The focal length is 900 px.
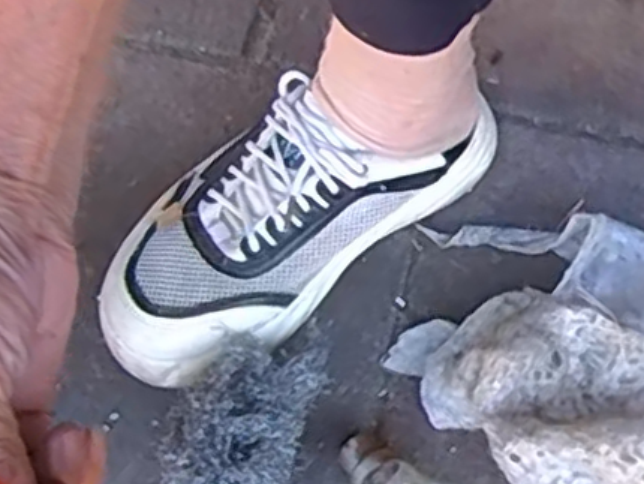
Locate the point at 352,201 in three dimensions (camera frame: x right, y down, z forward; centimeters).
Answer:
(1.5, -2.0, 45.0)

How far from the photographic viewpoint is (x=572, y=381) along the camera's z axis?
44.4 cm

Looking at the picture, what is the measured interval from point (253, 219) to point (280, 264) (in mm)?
26

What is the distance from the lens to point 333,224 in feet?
1.49

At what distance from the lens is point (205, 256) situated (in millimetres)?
455

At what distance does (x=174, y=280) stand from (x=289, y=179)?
7.8cm

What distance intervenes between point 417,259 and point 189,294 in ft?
0.46

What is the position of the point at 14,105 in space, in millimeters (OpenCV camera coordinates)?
(-99, -44, 297)

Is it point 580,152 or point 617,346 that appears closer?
point 617,346

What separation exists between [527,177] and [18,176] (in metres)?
0.32

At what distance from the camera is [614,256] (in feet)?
1.59

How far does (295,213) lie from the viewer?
1.451 ft

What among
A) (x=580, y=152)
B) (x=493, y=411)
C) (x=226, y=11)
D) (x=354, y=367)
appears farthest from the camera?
(x=226, y=11)

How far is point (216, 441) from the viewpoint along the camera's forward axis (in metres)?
0.41

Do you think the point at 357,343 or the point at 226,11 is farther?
the point at 226,11

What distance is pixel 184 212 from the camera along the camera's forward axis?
471 millimetres

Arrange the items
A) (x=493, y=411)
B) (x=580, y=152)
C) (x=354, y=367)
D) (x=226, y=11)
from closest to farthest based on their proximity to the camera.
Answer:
(x=493, y=411) < (x=354, y=367) < (x=580, y=152) < (x=226, y=11)

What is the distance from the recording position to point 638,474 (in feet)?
1.31

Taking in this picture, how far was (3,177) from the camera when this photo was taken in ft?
0.95

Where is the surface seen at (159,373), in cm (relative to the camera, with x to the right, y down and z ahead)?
(-8.3, 6.8, 46.1)

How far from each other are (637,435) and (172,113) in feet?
1.10

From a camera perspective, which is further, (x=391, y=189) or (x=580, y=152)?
(x=580, y=152)

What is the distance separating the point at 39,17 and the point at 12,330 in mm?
104
